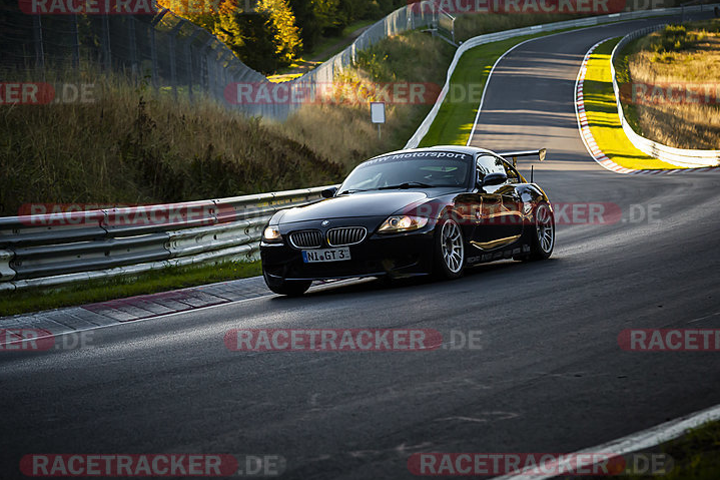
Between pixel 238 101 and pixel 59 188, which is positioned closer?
pixel 59 188

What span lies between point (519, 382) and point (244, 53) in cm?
7325

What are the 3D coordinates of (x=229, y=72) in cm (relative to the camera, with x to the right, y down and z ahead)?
(-383, -493, 2586)

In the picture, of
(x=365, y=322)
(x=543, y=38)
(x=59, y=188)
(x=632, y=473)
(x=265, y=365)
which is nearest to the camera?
(x=632, y=473)

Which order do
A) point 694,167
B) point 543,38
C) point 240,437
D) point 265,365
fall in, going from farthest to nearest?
point 543,38 → point 694,167 → point 265,365 → point 240,437

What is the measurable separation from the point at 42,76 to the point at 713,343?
13062 mm

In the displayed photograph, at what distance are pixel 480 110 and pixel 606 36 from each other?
108ft

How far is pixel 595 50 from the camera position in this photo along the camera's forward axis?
221 feet

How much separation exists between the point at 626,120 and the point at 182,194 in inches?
1277

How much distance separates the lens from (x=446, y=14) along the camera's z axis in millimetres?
73489

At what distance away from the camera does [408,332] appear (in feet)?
23.1

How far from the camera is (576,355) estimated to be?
5922 millimetres

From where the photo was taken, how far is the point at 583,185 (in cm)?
2573

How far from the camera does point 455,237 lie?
10.2 m

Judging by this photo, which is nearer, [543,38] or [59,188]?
[59,188]

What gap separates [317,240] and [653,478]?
6.42m

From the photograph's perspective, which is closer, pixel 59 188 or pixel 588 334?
pixel 588 334

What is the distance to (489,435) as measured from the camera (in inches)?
168

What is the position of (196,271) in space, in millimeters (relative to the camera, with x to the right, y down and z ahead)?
(-2389, 454, 12853)

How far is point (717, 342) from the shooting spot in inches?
240

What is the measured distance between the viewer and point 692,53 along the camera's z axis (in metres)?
64.8

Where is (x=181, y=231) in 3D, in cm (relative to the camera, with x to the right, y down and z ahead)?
(-260, -12, 1282)

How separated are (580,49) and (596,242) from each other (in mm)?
58232
